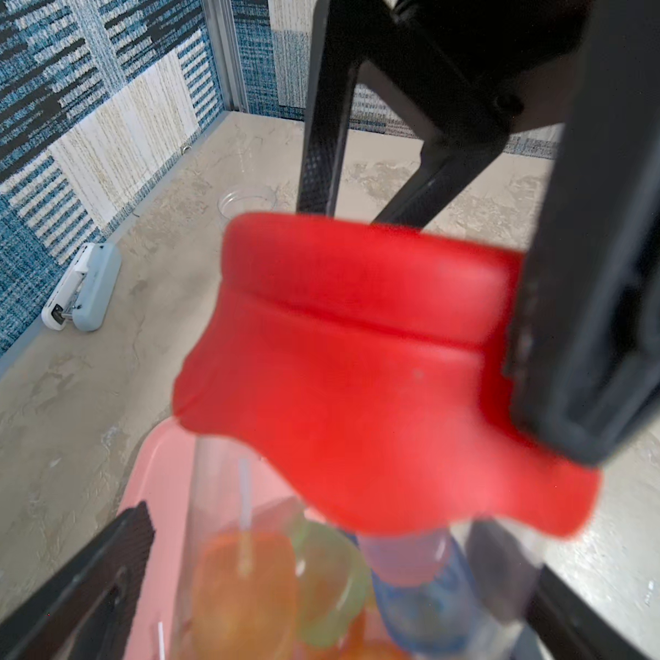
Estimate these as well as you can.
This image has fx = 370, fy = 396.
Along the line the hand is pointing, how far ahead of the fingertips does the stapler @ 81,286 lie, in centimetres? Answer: ~29.9 centimetres.
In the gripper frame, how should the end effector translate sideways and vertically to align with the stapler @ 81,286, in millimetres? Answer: 239 millimetres left / 59 millimetres down.
